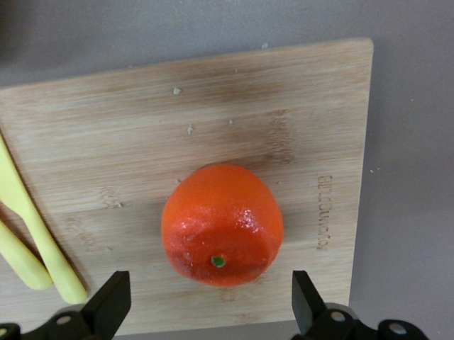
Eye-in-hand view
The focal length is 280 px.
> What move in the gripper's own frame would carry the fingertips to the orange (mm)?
That's 7 millimeters right, 37 millimeters up and 20 millimeters back.
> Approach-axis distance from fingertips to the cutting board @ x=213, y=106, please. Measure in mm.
11 millimeters ahead.
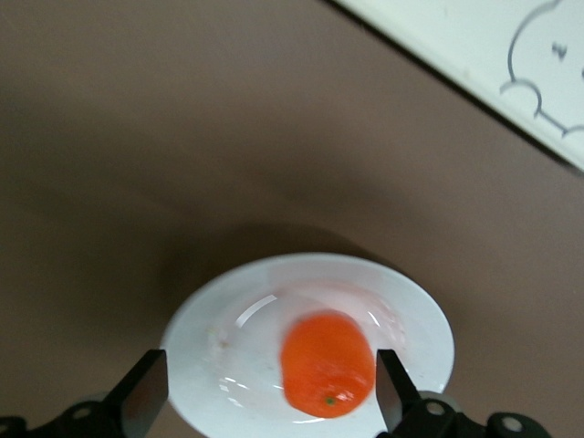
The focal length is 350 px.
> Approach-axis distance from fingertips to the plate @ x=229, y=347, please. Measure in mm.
111 millimeters ahead.
